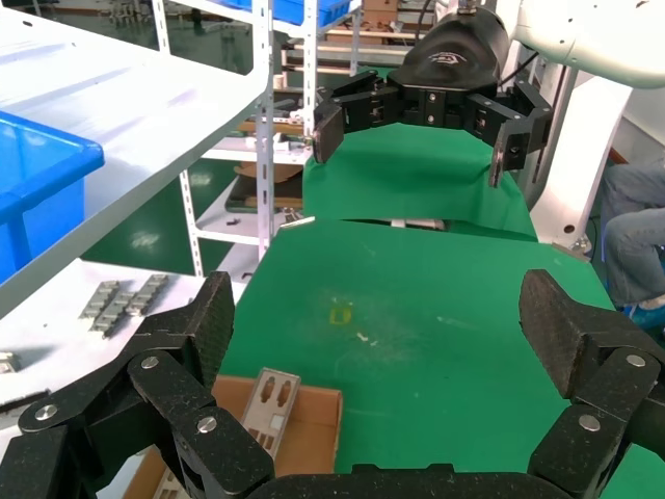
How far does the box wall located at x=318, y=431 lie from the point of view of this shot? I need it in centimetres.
52.4 cm

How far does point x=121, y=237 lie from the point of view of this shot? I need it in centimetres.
226.4 cm

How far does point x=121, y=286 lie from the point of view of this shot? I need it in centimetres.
92.5 cm

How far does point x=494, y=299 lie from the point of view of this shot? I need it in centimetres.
74.6 cm

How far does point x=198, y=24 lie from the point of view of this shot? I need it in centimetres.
516.4 cm

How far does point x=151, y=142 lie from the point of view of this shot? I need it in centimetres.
50.9 cm

